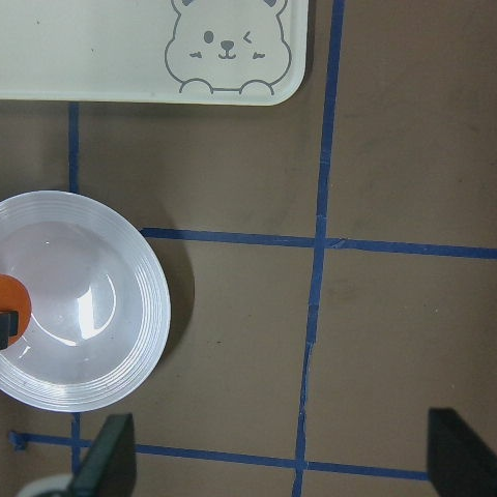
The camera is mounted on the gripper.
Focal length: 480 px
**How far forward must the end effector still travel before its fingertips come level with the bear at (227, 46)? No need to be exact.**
Something like 12 in.

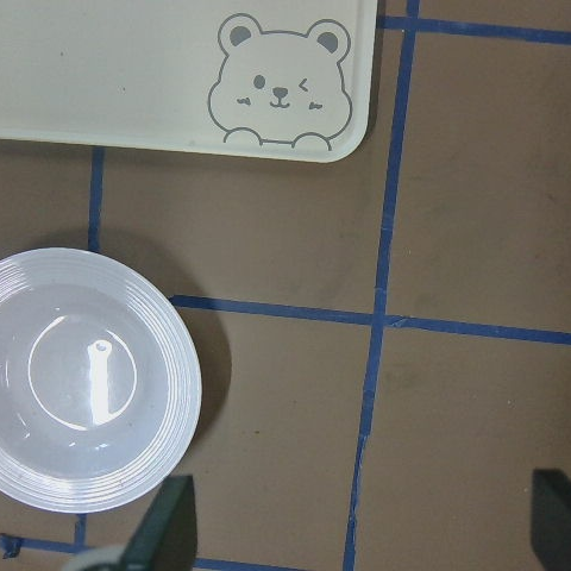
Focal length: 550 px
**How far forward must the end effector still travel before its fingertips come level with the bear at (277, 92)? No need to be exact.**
Something like 12 in.

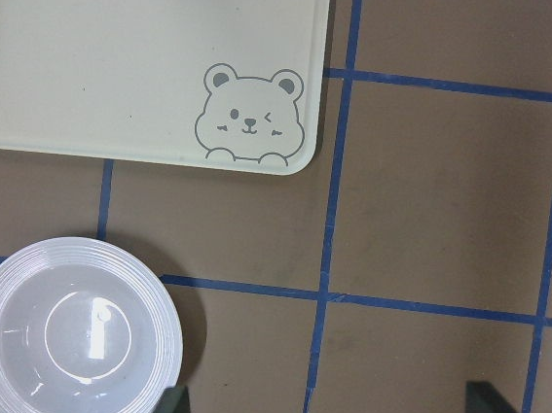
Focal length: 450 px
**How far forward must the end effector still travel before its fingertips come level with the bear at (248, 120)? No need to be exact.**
Something like 13 in.

